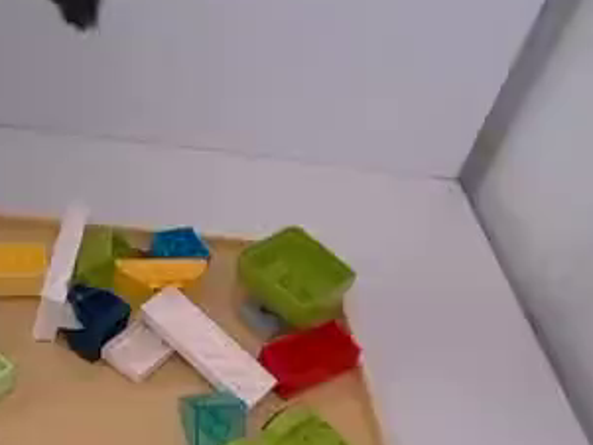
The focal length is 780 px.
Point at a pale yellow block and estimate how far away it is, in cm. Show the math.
Position in the image: (2, 268)
Edge pixels: (8, 243), (8, 296)
Size in pixels = 296 - 243 = 53 px
Real size ~ 3.7 cm
Depth = focal length * real size / size in pixels = 780 * 3.7 / 53 = 54.5 cm
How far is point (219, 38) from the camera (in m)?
0.626
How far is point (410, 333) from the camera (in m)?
0.588
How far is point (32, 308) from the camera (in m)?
0.517
